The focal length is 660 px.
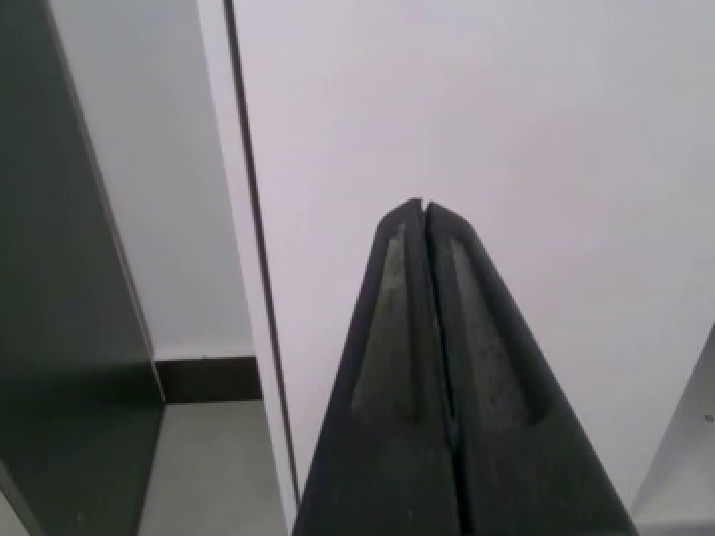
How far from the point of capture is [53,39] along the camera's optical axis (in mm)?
511

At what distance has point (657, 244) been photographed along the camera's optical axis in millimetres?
326

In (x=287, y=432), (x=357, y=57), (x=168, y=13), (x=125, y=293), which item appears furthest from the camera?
(x=125, y=293)

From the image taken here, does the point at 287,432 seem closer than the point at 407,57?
No

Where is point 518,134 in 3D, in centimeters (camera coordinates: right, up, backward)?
(7.1, 5.9, -28.3)

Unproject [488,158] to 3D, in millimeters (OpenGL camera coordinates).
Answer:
(59, 49, -291)

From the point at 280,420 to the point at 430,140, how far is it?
0.20 m

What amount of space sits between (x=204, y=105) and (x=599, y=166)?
0.37 m

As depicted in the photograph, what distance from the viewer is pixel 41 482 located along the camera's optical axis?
473 millimetres

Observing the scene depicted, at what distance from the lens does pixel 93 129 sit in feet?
1.87

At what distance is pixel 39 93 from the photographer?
48.6cm

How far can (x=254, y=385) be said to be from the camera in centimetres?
76.8

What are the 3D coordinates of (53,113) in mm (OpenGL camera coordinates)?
(-237, 120, -508)

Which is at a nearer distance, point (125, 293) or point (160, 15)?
point (160, 15)

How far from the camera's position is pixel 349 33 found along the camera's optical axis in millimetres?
255

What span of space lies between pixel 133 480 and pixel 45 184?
325 millimetres

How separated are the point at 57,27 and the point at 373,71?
369 mm

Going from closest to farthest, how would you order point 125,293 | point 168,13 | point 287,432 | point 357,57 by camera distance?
point 357,57 → point 287,432 → point 168,13 → point 125,293

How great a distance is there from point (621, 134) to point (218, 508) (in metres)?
0.56

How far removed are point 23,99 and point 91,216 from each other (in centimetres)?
13.8

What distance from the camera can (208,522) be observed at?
2.190ft

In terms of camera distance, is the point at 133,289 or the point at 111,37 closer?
the point at 111,37

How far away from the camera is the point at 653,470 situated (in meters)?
0.55
